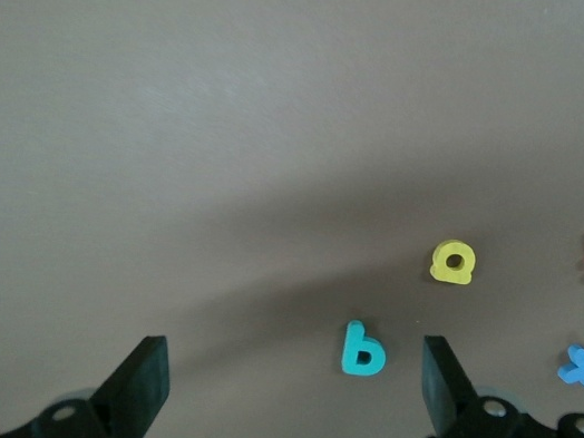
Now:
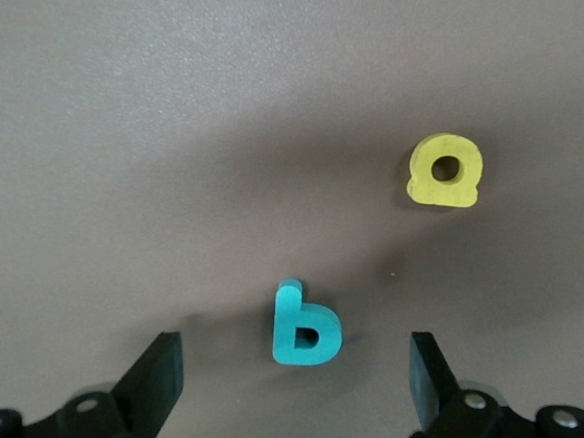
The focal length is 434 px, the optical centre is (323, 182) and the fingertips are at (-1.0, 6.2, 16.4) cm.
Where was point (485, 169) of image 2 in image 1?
[476, 263]
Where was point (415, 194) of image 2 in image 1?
[435, 274]
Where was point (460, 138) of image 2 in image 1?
[463, 244]
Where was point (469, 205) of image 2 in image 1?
[466, 283]
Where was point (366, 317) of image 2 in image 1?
[400, 347]
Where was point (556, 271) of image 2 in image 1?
[516, 327]
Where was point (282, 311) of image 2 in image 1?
[350, 340]
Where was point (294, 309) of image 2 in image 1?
[358, 339]
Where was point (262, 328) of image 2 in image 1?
[335, 349]
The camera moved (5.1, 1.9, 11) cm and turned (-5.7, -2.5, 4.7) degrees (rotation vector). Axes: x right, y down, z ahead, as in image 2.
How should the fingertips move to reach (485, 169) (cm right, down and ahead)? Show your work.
Same point in image 1: (476, 263)
Lens distortion: small
Corrected for the turn = (476, 263) rotated by (5.7, 2.5, -4.7) degrees = (500, 206)
Shift in y = 206 - 169 = 37 px
Pixels from centre = 206 - 182 = 24 px
Depth = (focal length · move down - pixels from centre · move ahead) / shift = (434 · 1.9 - 24 · 11) / 37 = (824.6 - 264) / 37 = 560.6 / 37 = 15.2 cm
Right of the camera = (x - centre x) · depth / focal length = (485 - 323) · 15.2 / 434 = 5.7 cm
Down from the camera = (y - centre y) · depth / focal length = (169 - 182) · 15.2 / 434 = -0.5 cm
Offset = (right, down, depth) - fingertips = (5.7, -0.5, 15.2) - (-1.0, 6.2, 16.4) = (6.7, -6.7, -1.2) cm
Between the fingers? no
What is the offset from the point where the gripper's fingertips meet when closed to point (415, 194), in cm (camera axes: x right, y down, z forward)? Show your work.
Same point in image 1: (435, 274)
Lens distortion: small
Corrected for the turn = (435, 274) rotated by (5.7, 2.5, -4.7) degrees = (459, 220)
Shift in x = 459 - 415 = 44 px
Pixels from centre = 459 - 323 = 136 px
Depth = (focal length · move right - pixels from centre · move ahead) / shift = (434 · 5.1 - 136 · 11) / 44 = (2213.4 - 1496) / 44 = 717.4 / 44 = 16.3 cm
Right of the camera = (x - centre x) · depth / focal length = (415 - 323) · 16.3 / 434 = 3.5 cm
Down from the camera = (y - centre y) · depth / focal length = (194 - 182) · 16.3 / 434 = 0.5 cm
Offset = (right, down, depth) - fingertips = (3.5, 0.5, 16.3) - (-1.0, 6.2, 16.4) = (4.5, -5.7, -0.1) cm
Between the fingers? no
